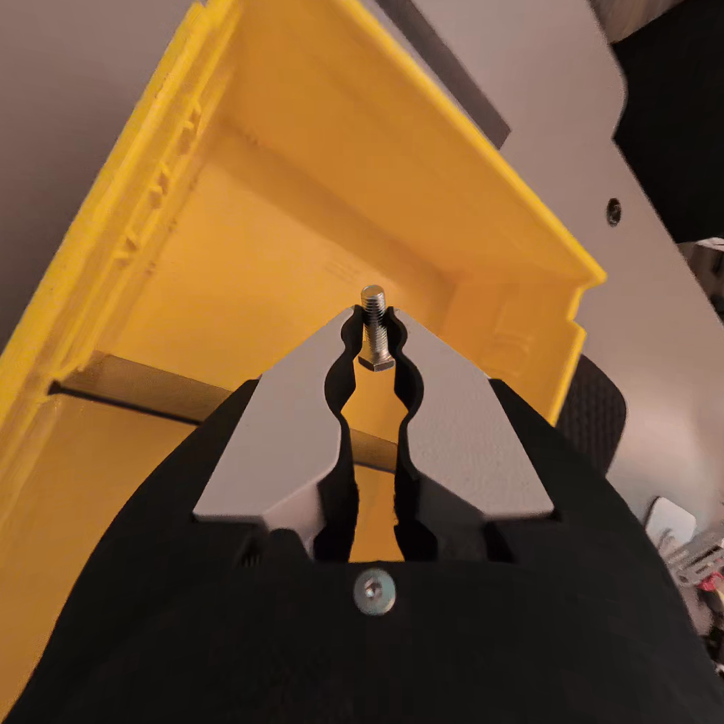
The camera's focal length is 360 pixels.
Question: From this vantage point, how far off is the surface at [158, 366]?
[a] 18.7 cm
[b] 36.3 cm
Answer: a

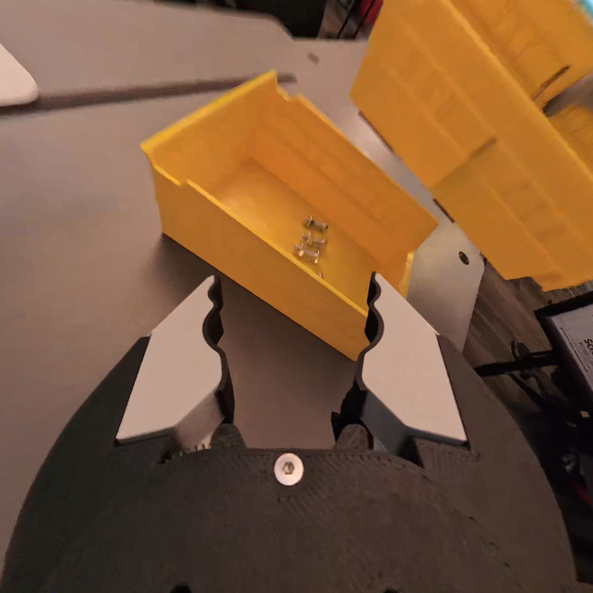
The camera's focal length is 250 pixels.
Question: From this vantage point, how far off is the surface at [145, 302]?
[a] 22.5 cm
[b] 13.9 cm
Answer: a

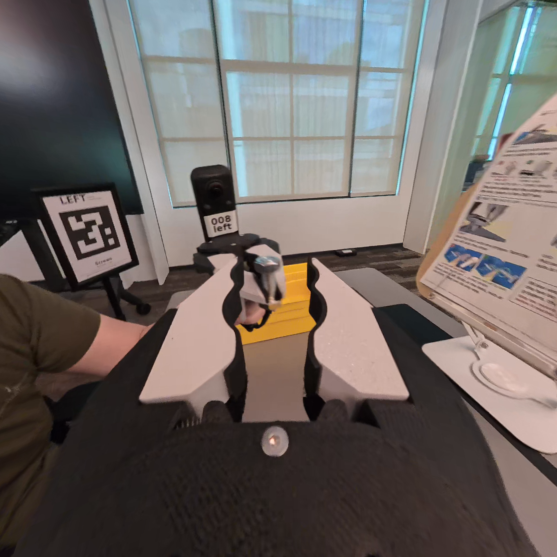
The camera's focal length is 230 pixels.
Question: From this vantage point, how far off is the surface at [372, 156]?
[a] 302.8 cm
[b] 545.0 cm
[c] 168.2 cm
[d] 93.5 cm
Answer: a

